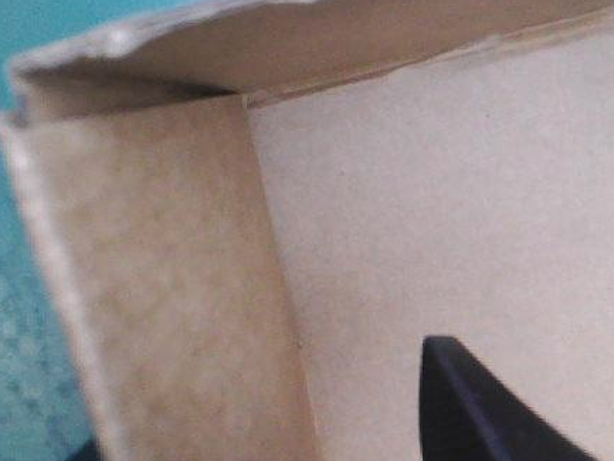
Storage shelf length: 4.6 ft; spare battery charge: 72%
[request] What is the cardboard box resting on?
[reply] The box appears to be resting on a teal, mottled surface.
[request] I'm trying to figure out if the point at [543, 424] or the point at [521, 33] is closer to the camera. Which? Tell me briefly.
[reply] The point at [543, 424] sits closer.
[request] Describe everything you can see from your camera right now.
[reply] I'm looking closely down into an open brown cardboard box, with its inner sides and a paler flat bottom in view. A teal, mottled surface shows along the left side and in the top left corner. A dark, pointed object, probably part of my gripper, reaches in from the bottom right.
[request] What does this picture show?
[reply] It shows a close, slightly blurry view into an open, empty-looking cardboard box, with a dark gripper tip at the lower right.
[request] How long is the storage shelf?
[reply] The storage shelf is 4.6 ft long.
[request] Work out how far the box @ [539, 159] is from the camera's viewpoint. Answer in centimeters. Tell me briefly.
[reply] It's about 17.3 centimeters away.
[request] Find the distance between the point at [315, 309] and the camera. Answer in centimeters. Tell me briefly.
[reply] The point at [315, 309] sits about 18.3 centimeters away.
